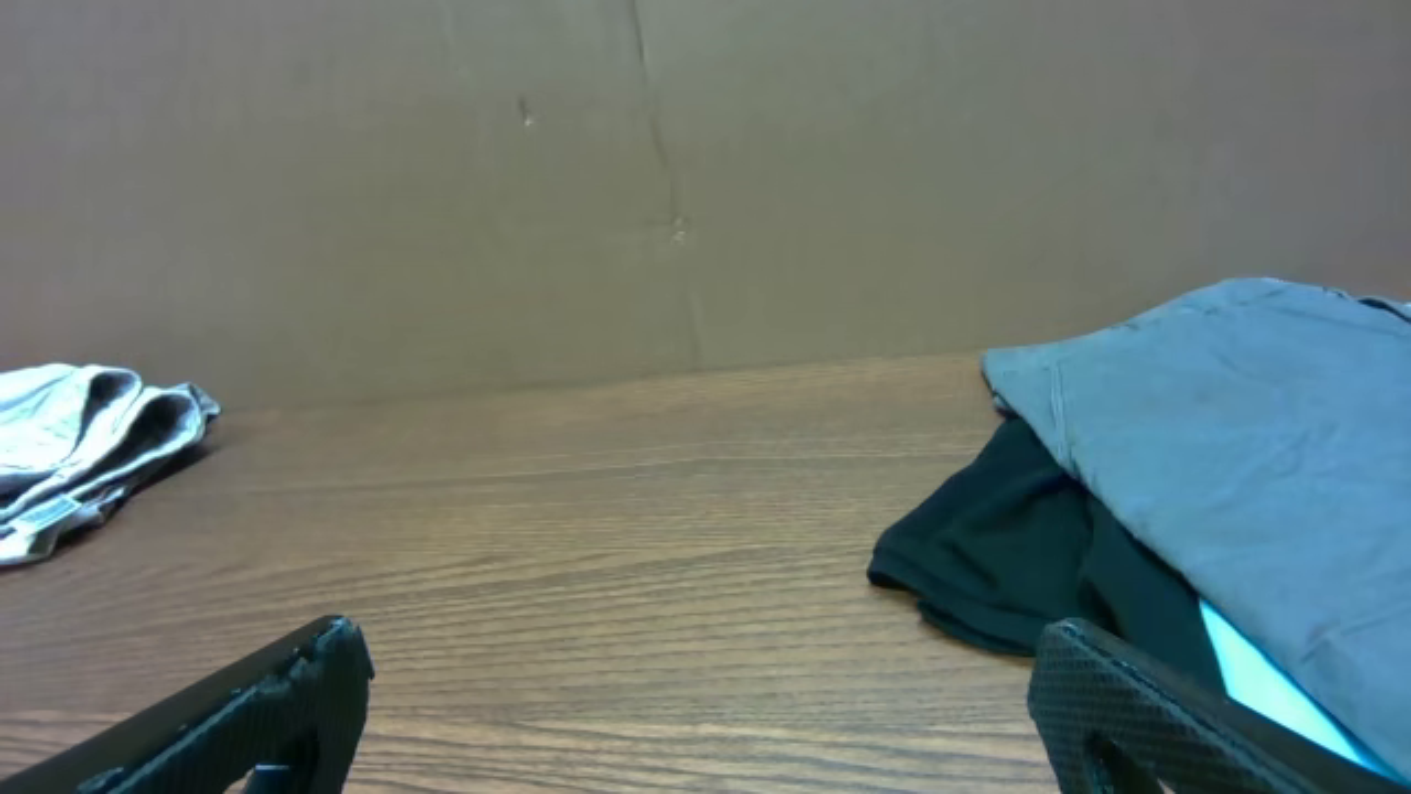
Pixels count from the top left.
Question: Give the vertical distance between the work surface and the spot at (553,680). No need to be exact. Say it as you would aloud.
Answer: Zero millimetres

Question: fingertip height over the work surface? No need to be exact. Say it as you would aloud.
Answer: One hundred eighty-seven millimetres

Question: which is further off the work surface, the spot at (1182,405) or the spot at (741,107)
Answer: The spot at (741,107)

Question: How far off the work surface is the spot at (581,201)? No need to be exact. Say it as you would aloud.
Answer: One hundred sixty-four millimetres

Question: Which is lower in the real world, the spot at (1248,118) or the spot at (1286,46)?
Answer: The spot at (1248,118)

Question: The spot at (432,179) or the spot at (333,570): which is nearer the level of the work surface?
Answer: The spot at (333,570)

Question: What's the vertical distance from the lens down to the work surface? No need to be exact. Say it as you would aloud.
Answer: Two hundred fifty-eight millimetres

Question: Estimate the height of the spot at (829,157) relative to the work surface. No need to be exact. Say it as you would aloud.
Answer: One hundred seventy-two millimetres

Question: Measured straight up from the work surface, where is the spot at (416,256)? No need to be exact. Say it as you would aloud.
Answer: One hundred thirty-seven millimetres

